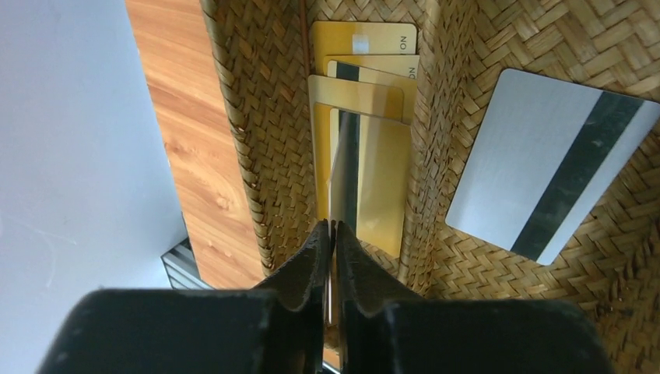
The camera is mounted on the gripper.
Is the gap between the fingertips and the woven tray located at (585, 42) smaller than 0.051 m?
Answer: No
